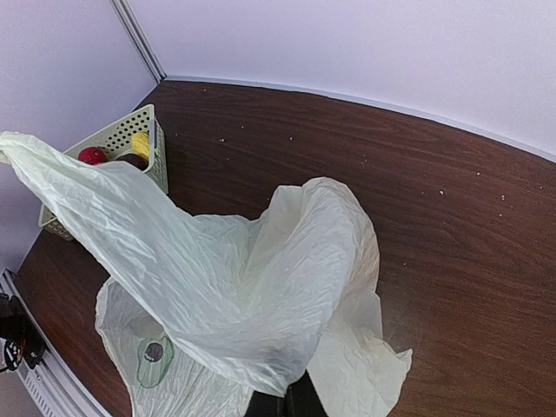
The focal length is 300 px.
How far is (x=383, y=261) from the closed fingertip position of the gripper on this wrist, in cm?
32.2

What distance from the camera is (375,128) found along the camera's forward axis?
51.1 cm

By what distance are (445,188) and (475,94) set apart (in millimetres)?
195

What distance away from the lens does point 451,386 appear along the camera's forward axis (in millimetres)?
275

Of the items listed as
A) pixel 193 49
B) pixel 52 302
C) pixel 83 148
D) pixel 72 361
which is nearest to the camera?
pixel 72 361

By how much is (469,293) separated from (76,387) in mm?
628

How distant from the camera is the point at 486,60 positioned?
0.365 meters

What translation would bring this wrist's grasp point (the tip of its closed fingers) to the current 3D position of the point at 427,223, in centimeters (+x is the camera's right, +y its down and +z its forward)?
(21.2, -3.0, 30.4)

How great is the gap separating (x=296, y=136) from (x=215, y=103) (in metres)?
0.241

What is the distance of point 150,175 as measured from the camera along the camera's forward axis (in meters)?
0.461

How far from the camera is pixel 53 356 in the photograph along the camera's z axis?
381mm

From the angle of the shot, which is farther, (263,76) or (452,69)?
(263,76)

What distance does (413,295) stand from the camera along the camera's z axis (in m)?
0.348

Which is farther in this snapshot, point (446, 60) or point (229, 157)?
point (229, 157)

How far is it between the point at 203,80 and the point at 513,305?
0.831 m

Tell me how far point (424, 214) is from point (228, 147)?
370 millimetres

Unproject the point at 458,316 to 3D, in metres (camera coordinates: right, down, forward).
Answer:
(0.229, 0.143, 0.319)

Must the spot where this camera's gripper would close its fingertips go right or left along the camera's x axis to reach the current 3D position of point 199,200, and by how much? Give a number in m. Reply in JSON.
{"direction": "left", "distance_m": 0.146}

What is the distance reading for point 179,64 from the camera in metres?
0.747

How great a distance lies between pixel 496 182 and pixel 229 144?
1.618ft

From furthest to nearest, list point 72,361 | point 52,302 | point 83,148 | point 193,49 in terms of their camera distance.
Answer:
point 193,49 > point 83,148 > point 52,302 > point 72,361

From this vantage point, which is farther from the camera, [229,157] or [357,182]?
[229,157]

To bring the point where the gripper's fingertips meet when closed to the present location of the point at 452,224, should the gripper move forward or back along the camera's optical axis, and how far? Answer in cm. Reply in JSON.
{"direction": "forward", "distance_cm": 29.5}

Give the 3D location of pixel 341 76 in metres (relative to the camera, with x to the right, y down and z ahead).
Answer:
(0.120, -0.264, 0.548)

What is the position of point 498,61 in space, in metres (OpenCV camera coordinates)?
(0.355, -0.240, 0.353)

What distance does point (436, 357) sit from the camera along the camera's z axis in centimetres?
29.9

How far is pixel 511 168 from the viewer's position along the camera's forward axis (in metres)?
0.410
